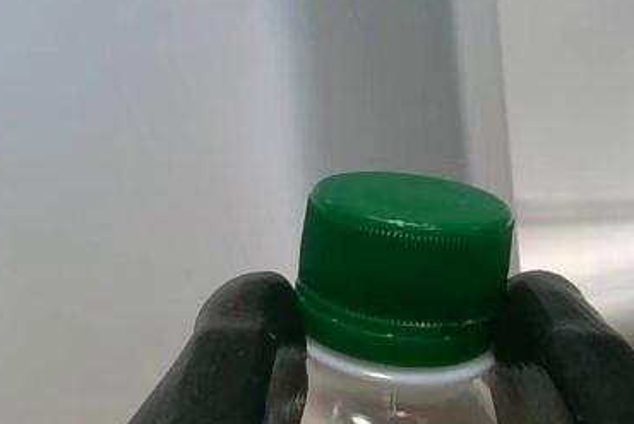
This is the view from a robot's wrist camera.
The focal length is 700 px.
Input: Give your best guess for how wide the green cap is. Tell me briefly.
Output: To grasp the green cap, the gripper must open about 2.7 centimeters.
Input: Depth to the green cap, please. Tell me briefly.
Output: The green cap is at a depth of 8.4 centimeters.
